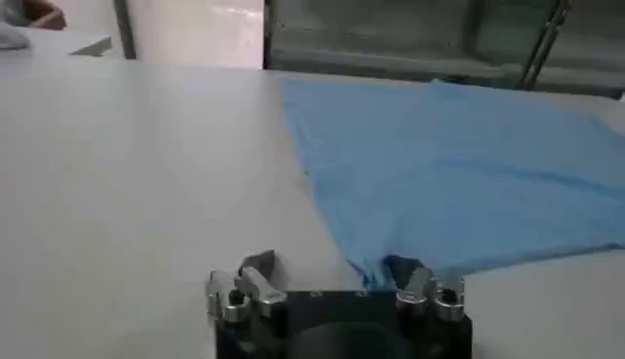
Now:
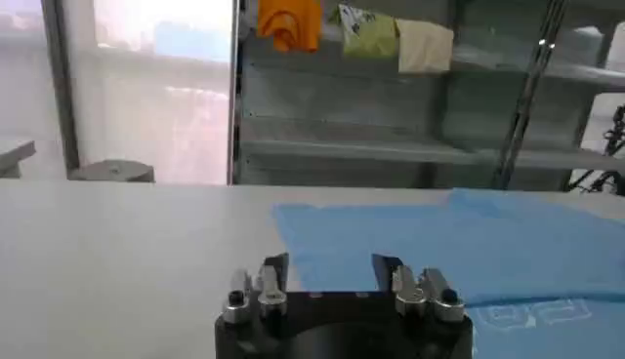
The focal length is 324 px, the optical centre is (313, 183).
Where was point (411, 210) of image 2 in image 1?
[389, 93]
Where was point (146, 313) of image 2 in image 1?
[191, 120]
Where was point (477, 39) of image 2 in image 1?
out of view
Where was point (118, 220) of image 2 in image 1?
[173, 83]
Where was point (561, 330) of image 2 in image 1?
[448, 152]
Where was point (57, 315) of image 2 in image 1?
[145, 116]
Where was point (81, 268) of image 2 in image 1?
[154, 101]
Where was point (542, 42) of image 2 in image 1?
out of view
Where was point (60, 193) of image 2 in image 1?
[134, 67]
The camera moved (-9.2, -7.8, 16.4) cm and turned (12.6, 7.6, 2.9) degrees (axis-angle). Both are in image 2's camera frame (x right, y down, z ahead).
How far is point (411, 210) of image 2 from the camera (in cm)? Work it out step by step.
In image 1: (389, 93)
Lens distortion: small
With the camera's turn undone = (389, 93) rotated by (-12.6, -7.6, -2.9) degrees = (340, 165)
Disparity in x = 340 − 411 = -71 px
Pixels from centre = 340 − 313 = 27 px
Depth = (focal length × move right − pixels from centre × move ahead) / disparity = (324 × (-9.2) − 27 × 16.4) / (-71) = (-2980.8 − 442.8) / (-71) = -3423.6 / (-71) = 48.2 cm
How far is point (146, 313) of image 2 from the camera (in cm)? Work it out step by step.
In image 1: (191, 120)
Lens distortion: small
With the camera's turn undone = (191, 120) rotated by (-12.6, -7.6, -2.9) degrees = (140, 198)
Disparity in y = 198 − 313 = -115 px
Pixels from centre = 198 − 183 = 15 px
Depth = (focal length × move down − pixels from centre × move ahead) / disparity = (324 × (-7.8) − 15 × 16.4) / (-115) = (-2527.2 − 246) / (-115) = -2773.2 / (-115) = 24.1 cm
